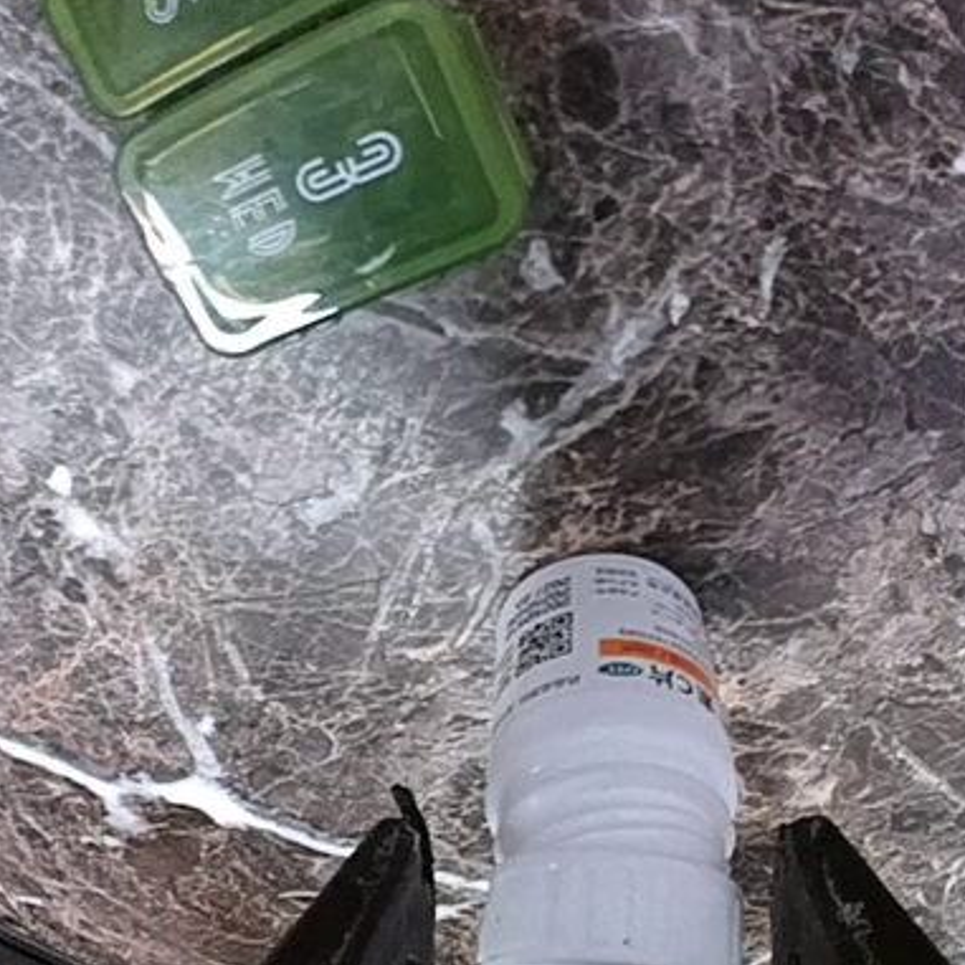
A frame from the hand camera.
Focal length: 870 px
From the gripper's point of view, is the white pill bottle at (614,791) at most 20 mm off center from its aim line? Return a boolean.
true
In the camera's frame, what displacement brings the white cap at (591,935) to where the white pill bottle at (614,791) is? Give left/right, up/down and forward/back.
right 3 mm / up 10 mm / forward 16 mm
